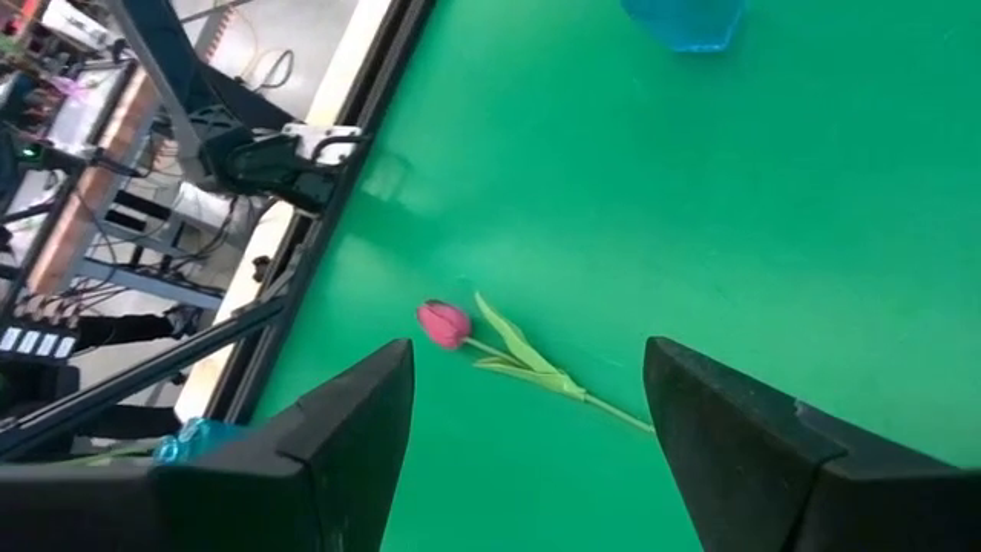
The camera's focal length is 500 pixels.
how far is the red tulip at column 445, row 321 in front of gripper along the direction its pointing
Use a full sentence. In the gripper's forward direction, the gap from the tips to the red tulip at column 445, row 321 measures 26.0 centimeters.
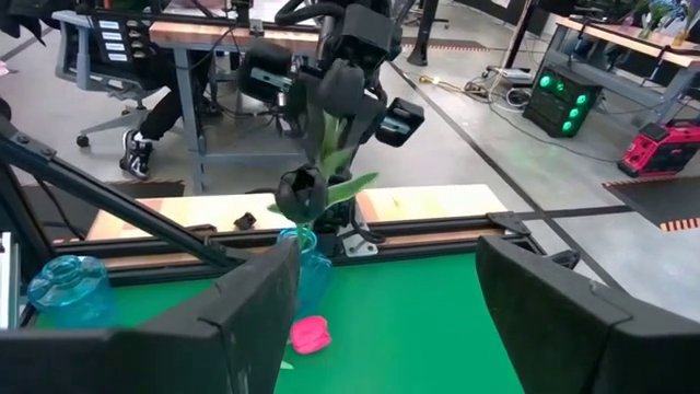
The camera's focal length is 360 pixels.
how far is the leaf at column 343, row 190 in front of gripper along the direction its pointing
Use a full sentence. In the gripper's forward direction, the gap from the tips to the leaf at column 343, row 190 measures 30.9 centimeters.
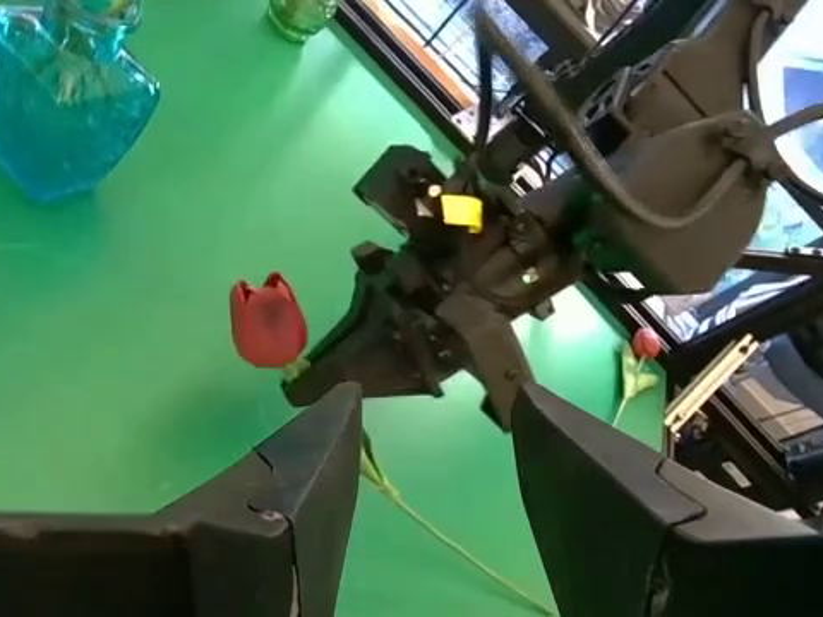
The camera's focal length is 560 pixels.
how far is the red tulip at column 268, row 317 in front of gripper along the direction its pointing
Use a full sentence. In the gripper's forward direction, the gap from the tips to the red tulip at column 268, row 317 measures 16.1 centimeters.
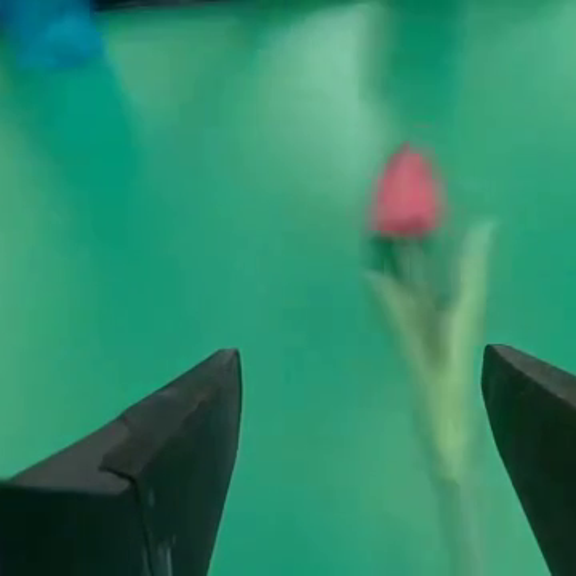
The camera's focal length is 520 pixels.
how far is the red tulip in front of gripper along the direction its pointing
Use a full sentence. In the gripper's forward direction, the gap from the tips to the red tulip measures 17.2 centimeters.
